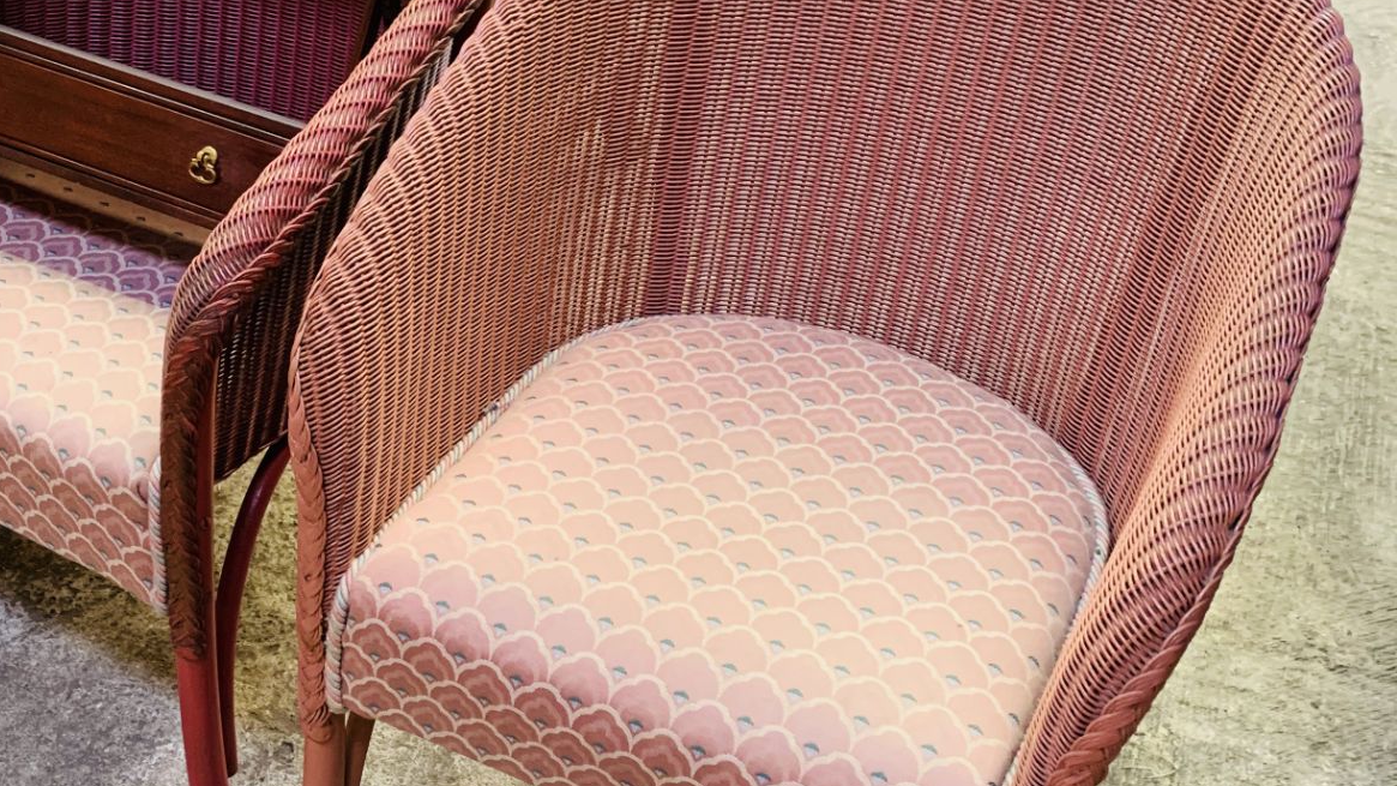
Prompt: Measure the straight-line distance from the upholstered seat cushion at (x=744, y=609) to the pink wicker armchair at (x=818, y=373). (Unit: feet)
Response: 0.9

